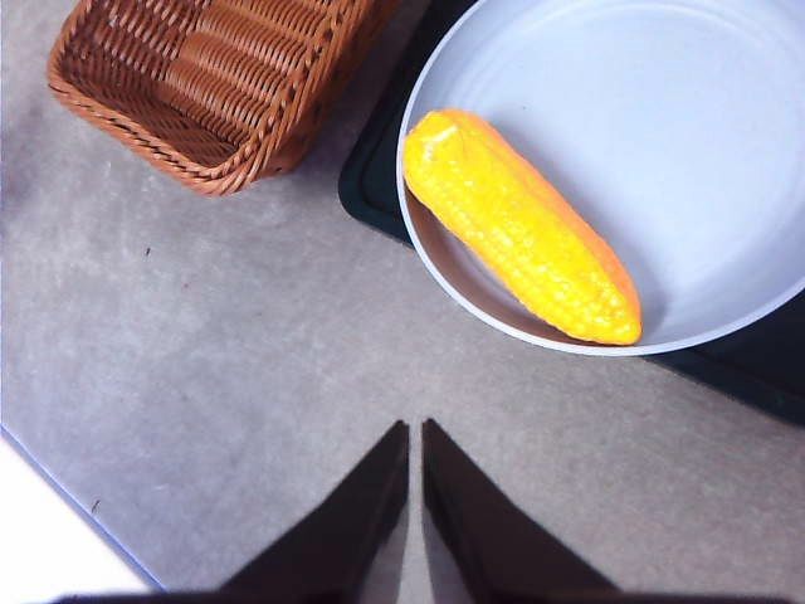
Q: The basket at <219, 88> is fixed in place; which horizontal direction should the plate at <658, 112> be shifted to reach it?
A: Left
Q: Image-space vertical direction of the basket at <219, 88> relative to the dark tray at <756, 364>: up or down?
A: Up
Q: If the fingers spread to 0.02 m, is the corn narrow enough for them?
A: No
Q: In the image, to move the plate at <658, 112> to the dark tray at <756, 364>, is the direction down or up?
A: Down
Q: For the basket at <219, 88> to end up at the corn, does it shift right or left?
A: Right
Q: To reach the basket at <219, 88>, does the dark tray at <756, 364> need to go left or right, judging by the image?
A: Left
